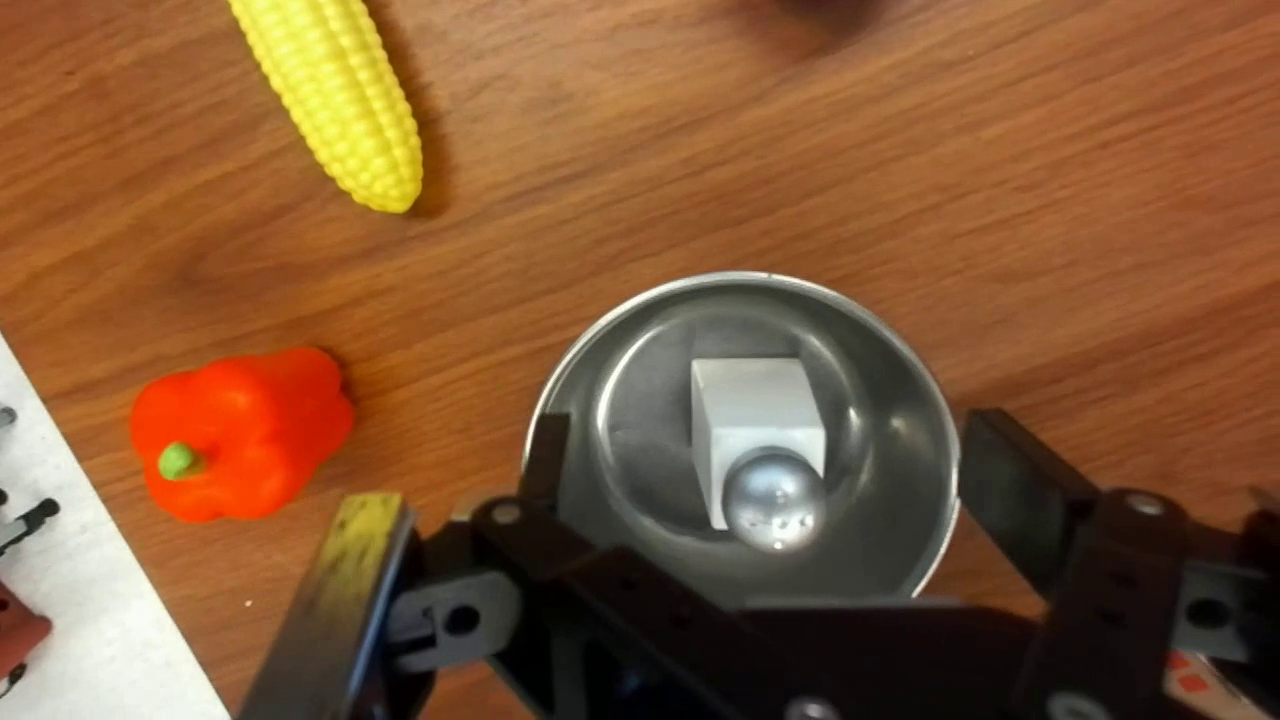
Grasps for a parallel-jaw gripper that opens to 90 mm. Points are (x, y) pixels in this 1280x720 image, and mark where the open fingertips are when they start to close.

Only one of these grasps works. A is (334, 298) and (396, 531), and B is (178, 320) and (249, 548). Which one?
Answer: B

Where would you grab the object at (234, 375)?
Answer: [[148, 336], [301, 534]]

